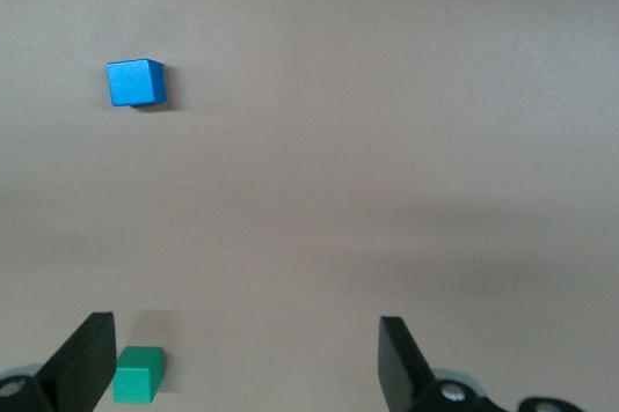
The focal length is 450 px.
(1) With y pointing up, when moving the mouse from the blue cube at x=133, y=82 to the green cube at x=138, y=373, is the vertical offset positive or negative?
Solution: negative
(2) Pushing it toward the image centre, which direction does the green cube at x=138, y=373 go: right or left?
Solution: right
